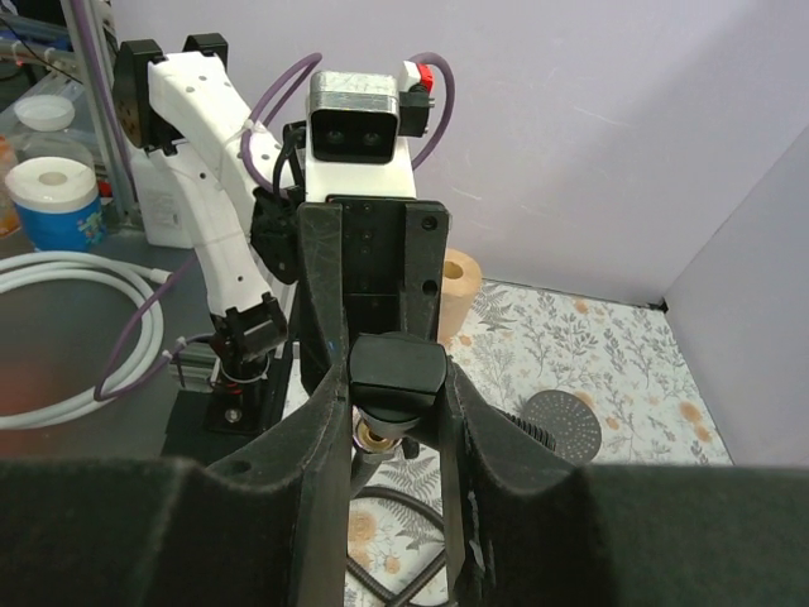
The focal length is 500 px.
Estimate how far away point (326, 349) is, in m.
0.23
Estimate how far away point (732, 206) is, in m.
0.88
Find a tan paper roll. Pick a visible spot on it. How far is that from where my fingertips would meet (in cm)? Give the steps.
Where the fingertips would meet: at (400, 373), depth: about 14.9 cm
Tan paper roll: at (462, 281), depth: about 76.5 cm
Forward = object depth - fingertip depth = 76.5 - 14.9 = 61.6 cm
Right of the fingertips: about 8.9 cm
Down from the fingertips: about -6.2 cm
Straight-line distance = sqrt(forward^2 + right^2 + down^2) = sqrt(61.6^2 + 8.9^2 + (-6.2)^2) = 62.5 cm
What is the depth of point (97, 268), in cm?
74.9
